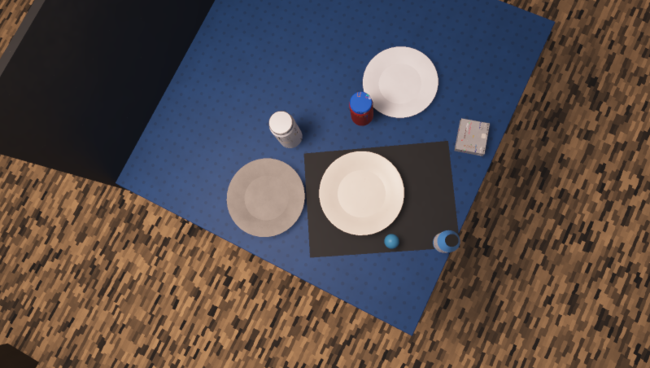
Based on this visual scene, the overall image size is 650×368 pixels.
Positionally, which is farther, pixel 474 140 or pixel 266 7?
pixel 266 7

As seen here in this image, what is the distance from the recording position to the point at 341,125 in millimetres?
1385

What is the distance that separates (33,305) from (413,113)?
1855 mm

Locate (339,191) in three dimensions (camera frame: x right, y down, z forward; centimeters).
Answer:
(4.1, 2.2, 135.1)

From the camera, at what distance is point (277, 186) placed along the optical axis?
1.372 m

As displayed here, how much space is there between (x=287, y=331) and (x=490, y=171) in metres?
1.073

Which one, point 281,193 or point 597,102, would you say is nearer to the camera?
point 281,193

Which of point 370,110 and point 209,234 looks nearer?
point 370,110

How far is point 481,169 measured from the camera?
4.343 feet

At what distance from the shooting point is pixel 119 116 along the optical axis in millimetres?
1310

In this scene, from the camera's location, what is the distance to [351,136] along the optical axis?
4.518 feet

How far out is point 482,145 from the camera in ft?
4.288

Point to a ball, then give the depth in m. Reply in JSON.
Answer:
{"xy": [391, 241], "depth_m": 1.279}

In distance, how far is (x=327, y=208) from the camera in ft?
4.372

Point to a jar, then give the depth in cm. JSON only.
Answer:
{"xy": [361, 108], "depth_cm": 126.0}

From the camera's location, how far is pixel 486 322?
6.279ft

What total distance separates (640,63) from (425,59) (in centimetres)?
122.7

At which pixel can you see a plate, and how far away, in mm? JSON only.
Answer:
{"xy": [361, 193], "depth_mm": 1344}

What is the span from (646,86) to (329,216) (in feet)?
5.119

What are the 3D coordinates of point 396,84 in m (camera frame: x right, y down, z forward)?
(0.206, -0.287, 1.383)
